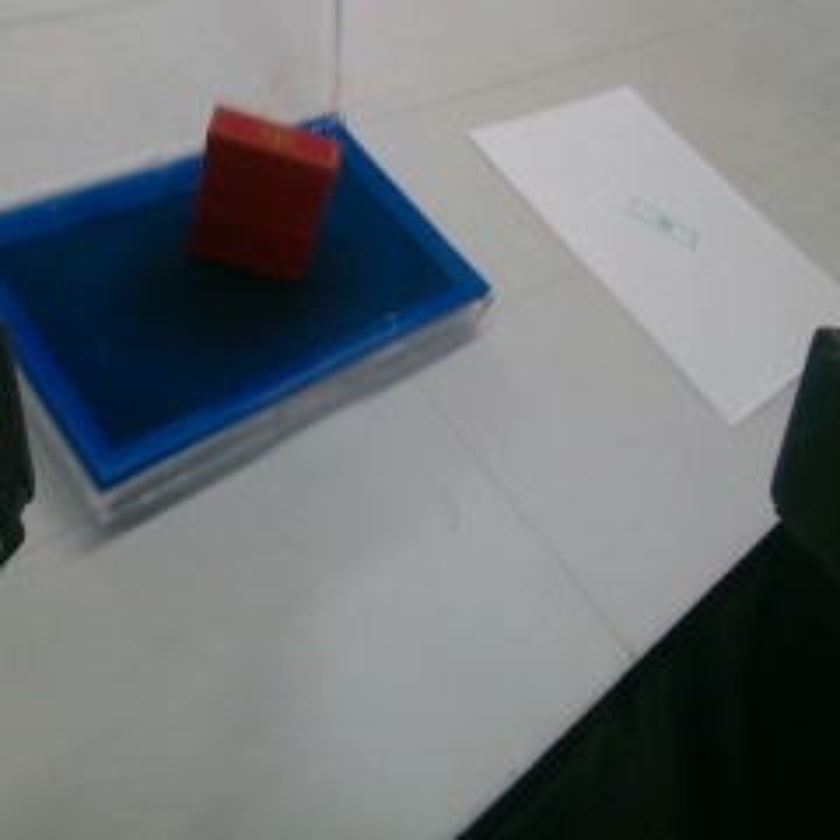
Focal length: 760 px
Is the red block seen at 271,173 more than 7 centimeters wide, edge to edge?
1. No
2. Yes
1
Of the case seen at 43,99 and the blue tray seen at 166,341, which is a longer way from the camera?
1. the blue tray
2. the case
2
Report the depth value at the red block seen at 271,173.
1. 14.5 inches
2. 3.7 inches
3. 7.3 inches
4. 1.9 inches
3
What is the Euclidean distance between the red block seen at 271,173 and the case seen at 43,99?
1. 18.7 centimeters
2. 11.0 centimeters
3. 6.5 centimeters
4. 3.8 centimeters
2
